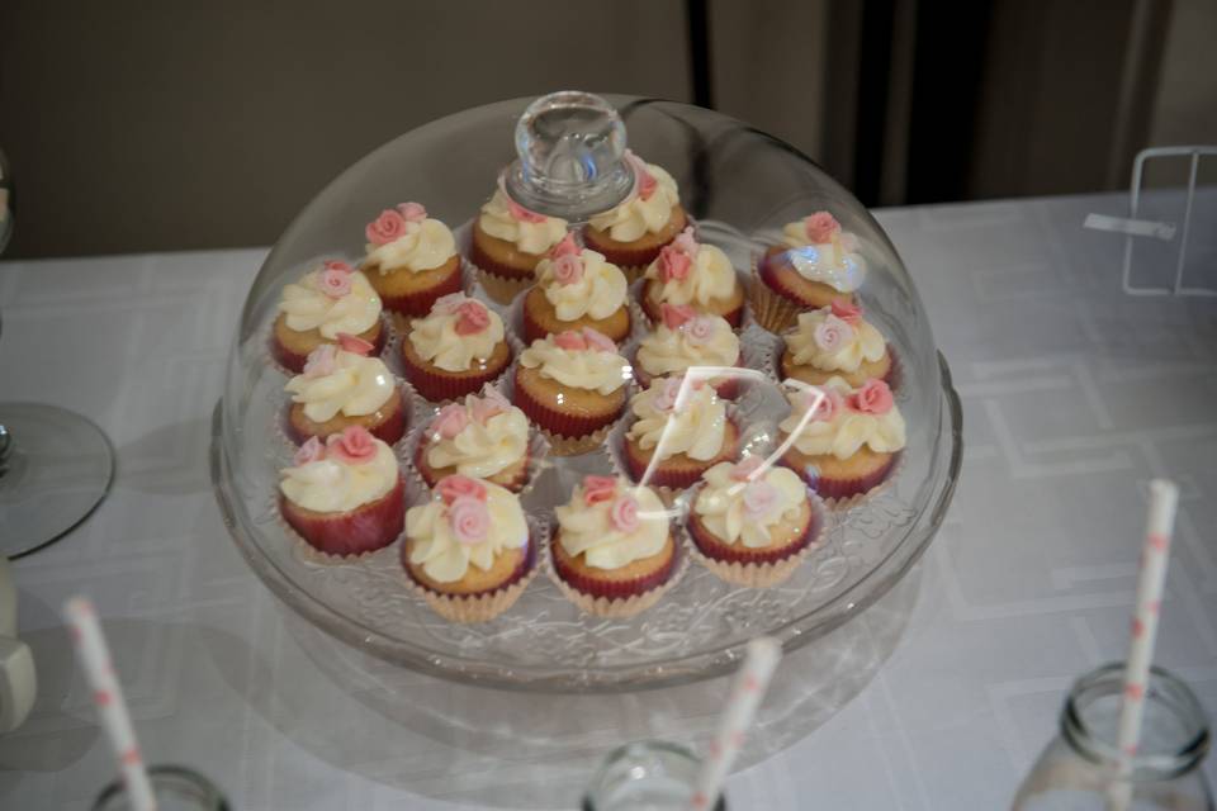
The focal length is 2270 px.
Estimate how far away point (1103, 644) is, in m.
0.925
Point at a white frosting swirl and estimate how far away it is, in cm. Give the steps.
Pixel: (451, 549)
Edges: (410, 551), (524, 520)
Span in the image = sqrt((524 - 410)**2 + (551 - 520)**2) = 118 px
Actual span ~ 4.7 cm
Distance from the camera = focal length * actual span / span in the image = 2270 * 4.7 / 118 = 90.4 cm
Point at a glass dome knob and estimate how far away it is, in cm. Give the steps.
Pixel: (569, 157)
Edges: (562, 217), (578, 91)
Span in the image = sqrt((578 - 562)**2 + (217 - 91)**2) = 127 px
Actual span ~ 5.2 cm
Distance from the camera = focal length * actual span / span in the image = 2270 * 5.2 / 127 = 92.9 cm
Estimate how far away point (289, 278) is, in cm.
102.3
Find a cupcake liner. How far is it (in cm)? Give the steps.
Pixel: (756, 569)
Edges: (688, 551), (819, 548)
Span in the image = sqrt((819 - 688)**2 + (551 - 548)**2) = 131 px
Actual span ~ 5.2 cm
Distance from the camera = focal length * actual span / span in the image = 2270 * 5.2 / 131 = 90.1 cm
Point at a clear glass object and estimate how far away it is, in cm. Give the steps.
Pixel: (545, 622)
Edges: (216, 415), (956, 399)
Span in the image = sqrt((956 - 216)**2 + (415 - 399)**2) = 740 px
Actual span ~ 31.0 cm
Distance from the camera = focal length * actual span / span in the image = 2270 * 31.0 / 740 = 95.1 cm
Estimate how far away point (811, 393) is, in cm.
93.1
